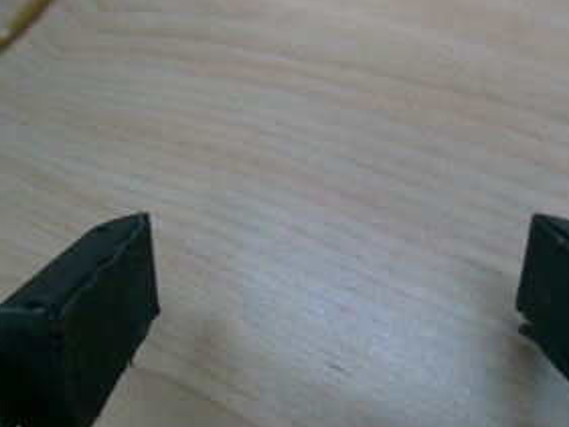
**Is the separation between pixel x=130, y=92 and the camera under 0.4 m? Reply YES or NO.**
YES.

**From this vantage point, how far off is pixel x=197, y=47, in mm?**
166 mm.

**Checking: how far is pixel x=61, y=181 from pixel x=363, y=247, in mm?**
Roughly 101 mm.

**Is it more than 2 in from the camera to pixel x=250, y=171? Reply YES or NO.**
YES.

